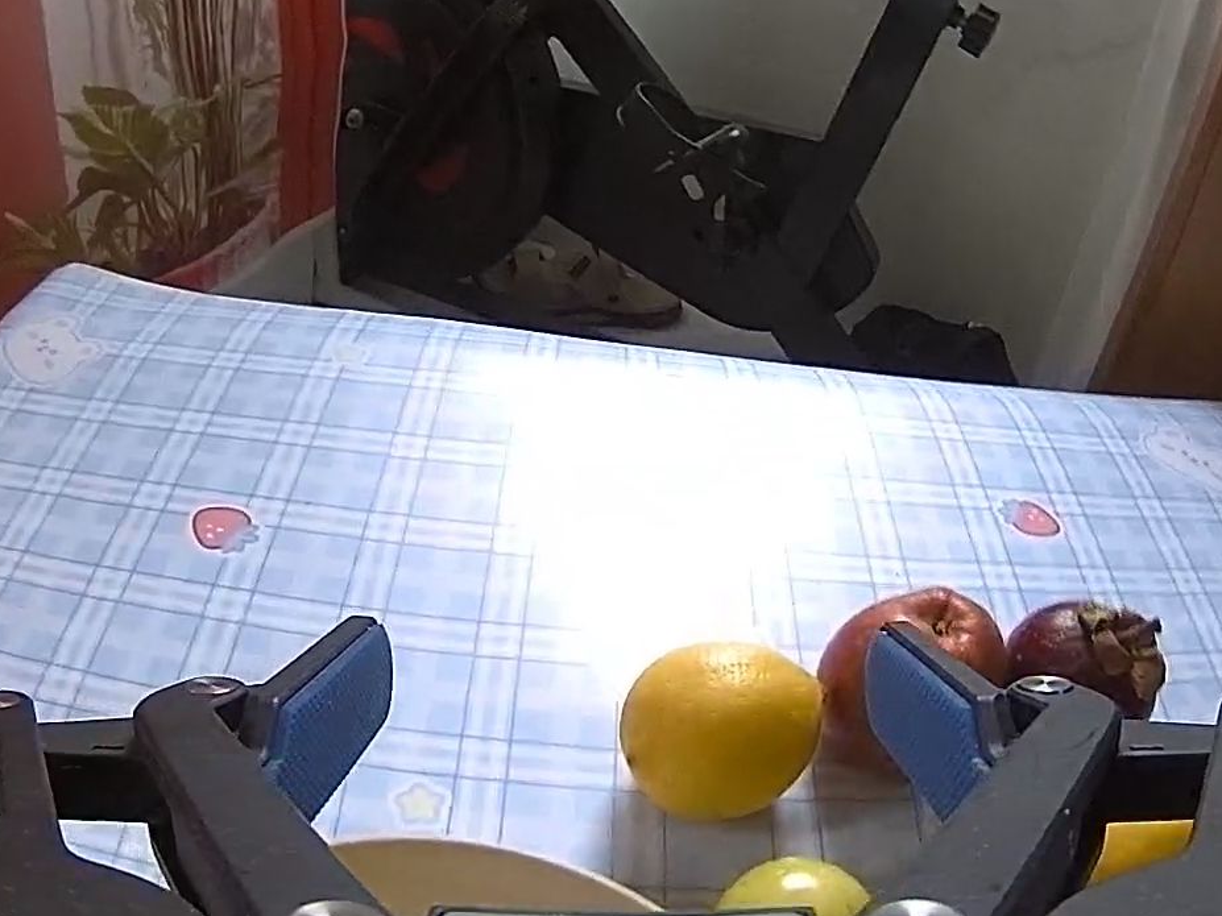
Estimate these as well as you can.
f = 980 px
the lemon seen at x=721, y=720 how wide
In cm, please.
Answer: 5.9 cm
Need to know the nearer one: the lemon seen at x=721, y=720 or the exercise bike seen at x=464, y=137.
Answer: the lemon
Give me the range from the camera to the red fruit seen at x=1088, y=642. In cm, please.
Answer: 29.0 cm
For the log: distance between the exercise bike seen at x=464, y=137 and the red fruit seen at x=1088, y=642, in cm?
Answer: 103.1 cm
